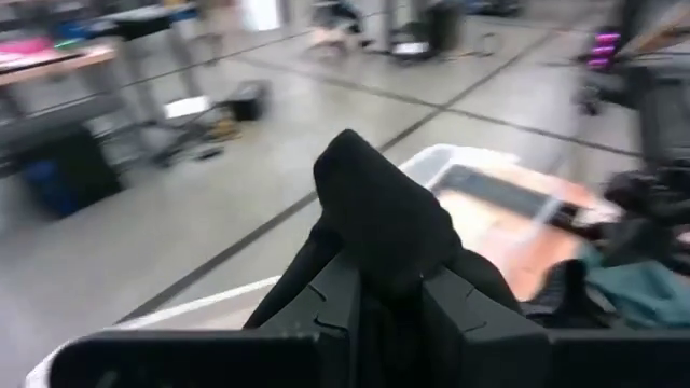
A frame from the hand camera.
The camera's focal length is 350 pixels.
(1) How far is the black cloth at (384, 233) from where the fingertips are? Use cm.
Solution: Estimated at 1.8 cm.
